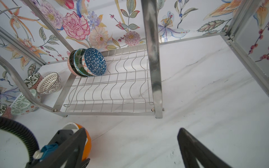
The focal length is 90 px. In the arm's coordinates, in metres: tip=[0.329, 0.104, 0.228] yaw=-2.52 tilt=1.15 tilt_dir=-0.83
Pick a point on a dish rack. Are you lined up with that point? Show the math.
Dish rack: at (152, 72)
Going straight down, the gripper lands at: (150, 148)
Error right in the image ~ 0.034 m
Error up in the image ~ 0.100 m
Image right, in the arm's axes = (cos(yaw), sin(yaw)) = (cos(-2.52), sin(-2.52)) = (-0.813, -0.582)
Image up, in the arm's axes = (-sin(yaw), cos(yaw)) = (0.582, -0.813)
Move = error right * image right + error up * image up = 0.034 * (-0.813, -0.582) + 0.100 * (0.582, -0.813) = (0.031, -0.101) m
New position = tip + move = (0.329, 0.104) + (0.031, -0.101) = (0.360, 0.003) m
Distance to move = sqrt(0.031**2 + (-0.101)**2) = 0.106 m
Lined up (within 0.02 m)? 0.106 >= 0.02, so no
